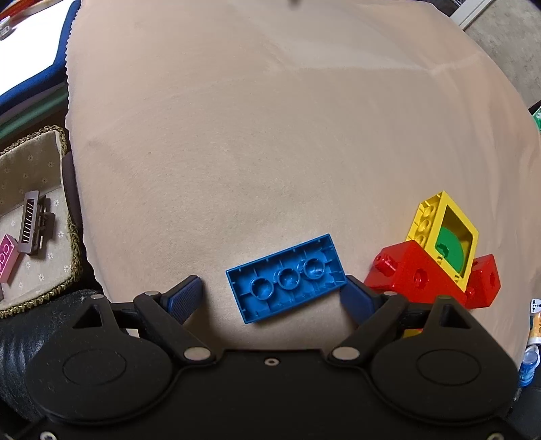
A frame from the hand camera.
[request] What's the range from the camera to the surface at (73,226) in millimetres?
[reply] That's 171 millimetres.
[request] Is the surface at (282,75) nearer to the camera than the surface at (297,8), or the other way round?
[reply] Closer: the surface at (282,75)
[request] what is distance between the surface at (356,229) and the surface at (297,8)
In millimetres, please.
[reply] Looks like 355 millimetres.
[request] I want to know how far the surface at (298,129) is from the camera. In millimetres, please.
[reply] The depth is 190 millimetres.
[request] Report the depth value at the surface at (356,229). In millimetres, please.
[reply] Around 176 millimetres.
